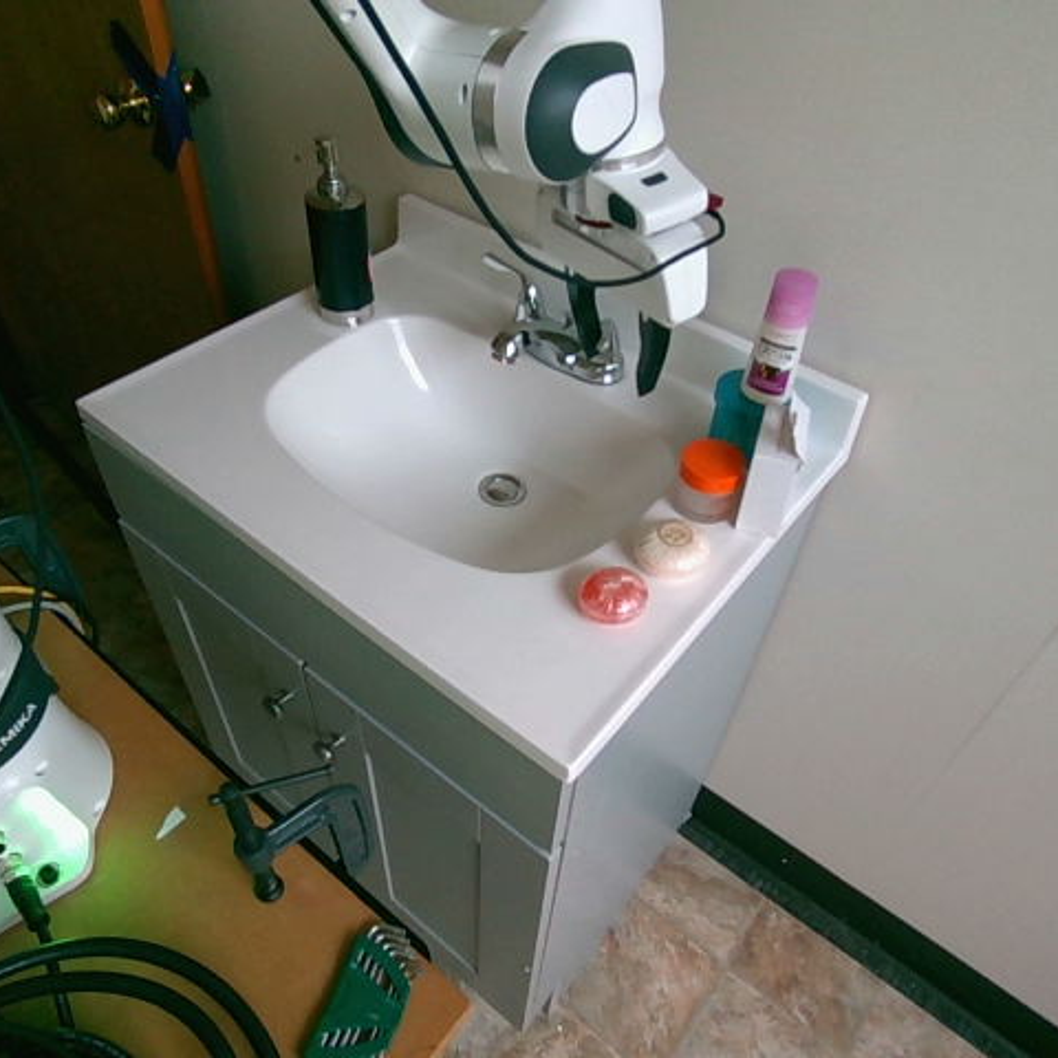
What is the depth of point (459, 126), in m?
0.584
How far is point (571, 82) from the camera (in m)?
0.541
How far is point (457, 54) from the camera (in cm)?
57.2
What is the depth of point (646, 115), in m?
0.636
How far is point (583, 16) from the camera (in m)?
0.555
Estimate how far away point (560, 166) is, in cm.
57.3
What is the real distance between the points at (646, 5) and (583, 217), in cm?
15.8
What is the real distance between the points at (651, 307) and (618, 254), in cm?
5.2
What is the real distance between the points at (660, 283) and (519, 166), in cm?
15.3
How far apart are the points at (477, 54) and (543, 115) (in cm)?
6.7
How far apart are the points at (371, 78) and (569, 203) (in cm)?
17.8
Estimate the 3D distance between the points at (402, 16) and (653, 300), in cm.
27.2
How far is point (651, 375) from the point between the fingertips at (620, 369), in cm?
5.4
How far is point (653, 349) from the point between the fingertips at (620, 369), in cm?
7.5
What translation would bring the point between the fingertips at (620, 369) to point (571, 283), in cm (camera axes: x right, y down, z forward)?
-4.7, -7.6, -1.9
